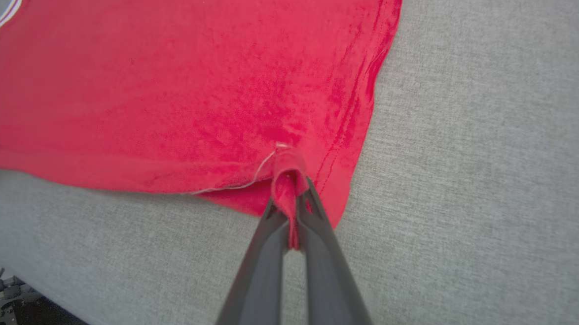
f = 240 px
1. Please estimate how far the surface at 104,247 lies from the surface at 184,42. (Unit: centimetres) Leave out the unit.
16.5
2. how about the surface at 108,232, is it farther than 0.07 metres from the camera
yes
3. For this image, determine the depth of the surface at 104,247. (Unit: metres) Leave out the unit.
0.163
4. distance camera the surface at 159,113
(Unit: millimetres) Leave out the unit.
177
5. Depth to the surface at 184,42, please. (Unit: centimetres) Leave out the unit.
19.3
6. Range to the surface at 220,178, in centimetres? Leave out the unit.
15.3
